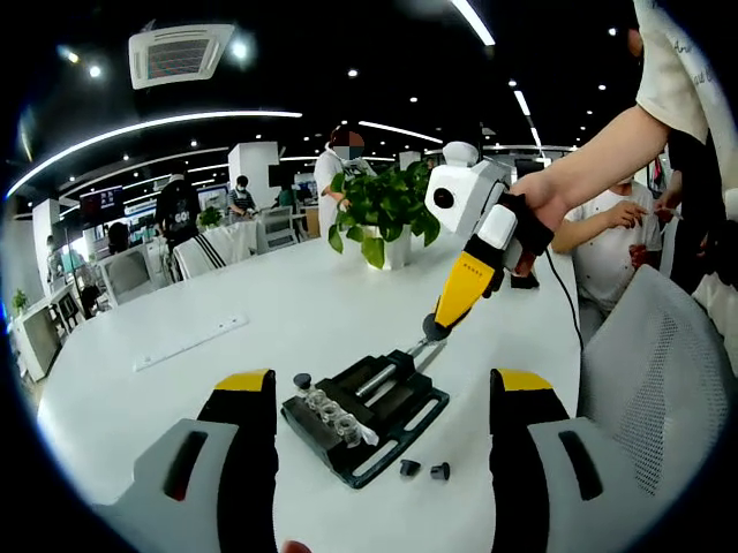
viewer distance to pixel 317,251	1043mm
pixel 298,357 compared to pixel 419,387, nearer	pixel 419,387
pixel 438,177 z-depth	222mm
